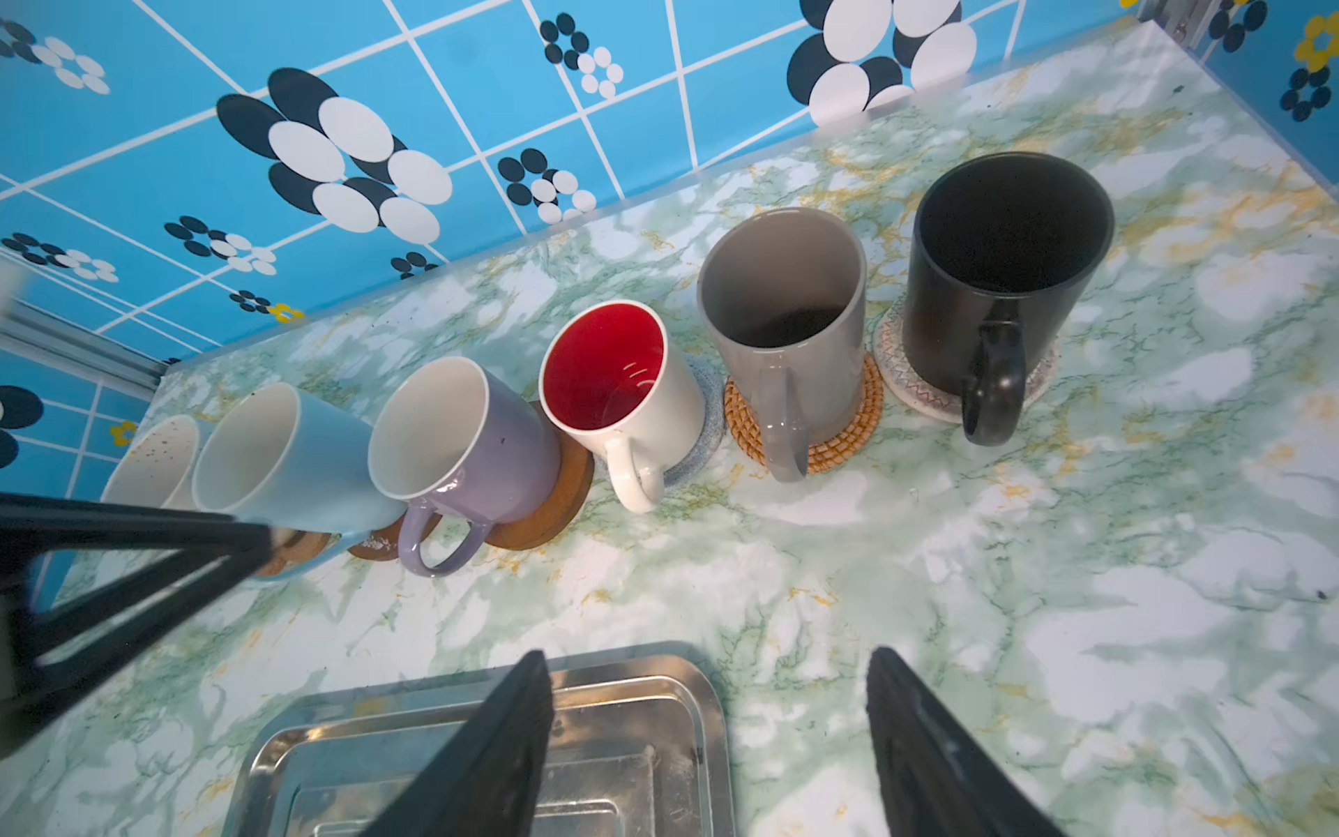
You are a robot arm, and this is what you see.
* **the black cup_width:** 76 mm.
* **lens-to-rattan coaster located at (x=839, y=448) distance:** 296 mm.
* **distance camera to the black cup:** 250 mm.
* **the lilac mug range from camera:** 260 mm.
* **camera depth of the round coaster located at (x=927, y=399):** 291 mm.
